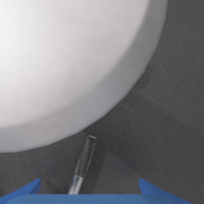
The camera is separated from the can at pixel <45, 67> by 2 cm.
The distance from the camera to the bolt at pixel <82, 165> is 14 cm.
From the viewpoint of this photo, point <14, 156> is 15 cm away.
